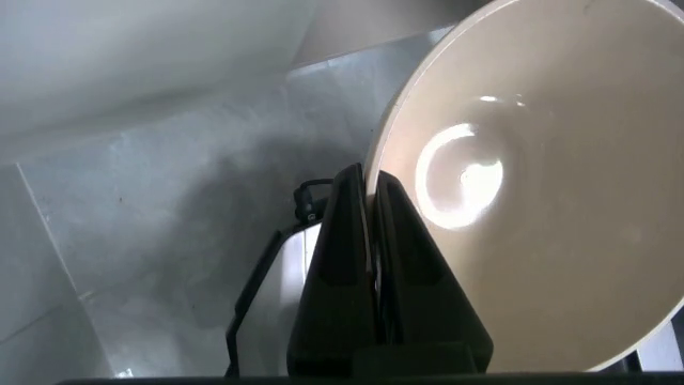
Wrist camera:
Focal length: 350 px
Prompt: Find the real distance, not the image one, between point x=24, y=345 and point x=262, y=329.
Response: about 29.3 cm

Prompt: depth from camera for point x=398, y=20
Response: about 59.3 cm

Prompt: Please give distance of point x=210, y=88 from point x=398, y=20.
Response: about 34.7 cm

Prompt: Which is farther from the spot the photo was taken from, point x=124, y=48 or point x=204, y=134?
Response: point x=204, y=134

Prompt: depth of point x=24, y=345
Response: about 43.3 cm

